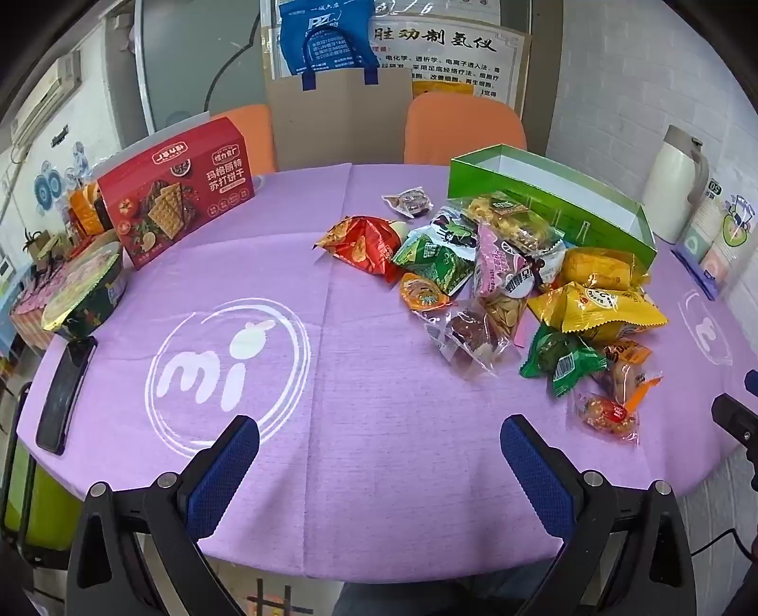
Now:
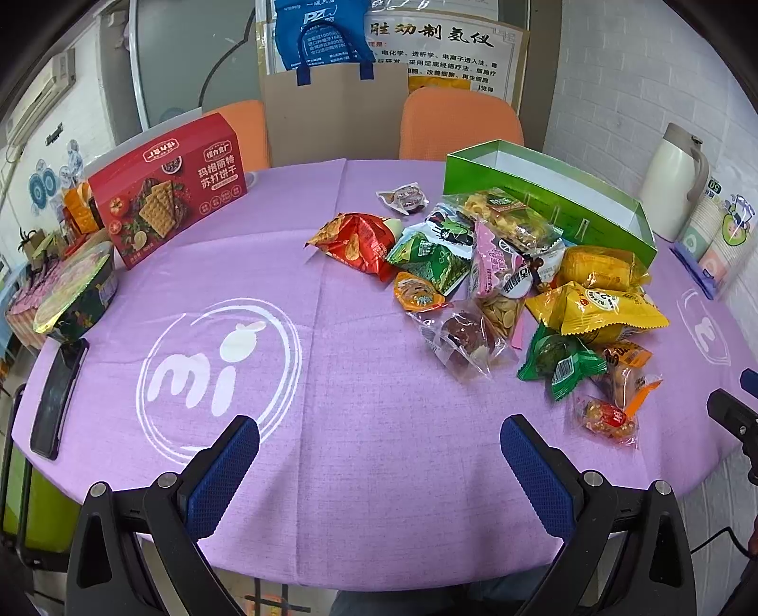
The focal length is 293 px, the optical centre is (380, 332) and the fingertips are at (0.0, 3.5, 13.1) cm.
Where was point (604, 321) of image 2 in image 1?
[603, 318]
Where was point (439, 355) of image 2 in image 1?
[444, 352]
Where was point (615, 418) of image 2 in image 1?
[616, 413]
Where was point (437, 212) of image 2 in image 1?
[441, 216]
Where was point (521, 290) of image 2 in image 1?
[523, 290]
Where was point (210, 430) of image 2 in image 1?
[219, 424]
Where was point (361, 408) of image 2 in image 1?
[369, 403]
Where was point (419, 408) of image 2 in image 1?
[425, 402]
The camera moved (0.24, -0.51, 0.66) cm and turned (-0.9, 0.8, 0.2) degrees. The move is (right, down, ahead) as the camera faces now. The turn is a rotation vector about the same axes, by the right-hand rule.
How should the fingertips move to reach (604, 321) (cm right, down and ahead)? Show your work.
Same point in image 1: (603, 318)
Lens distortion: too large to triangulate
Depth by eye: about 14.3 cm
Right of the camera: about 13.9 cm
Down from the camera: about -0.7 cm
Offset = (right, down, depth) - fingertips = (13.9, -0.7, 14.3) - (0.0, 3.5, 13.1) = (13.9, -4.2, 1.2) cm
Between the fingers? no
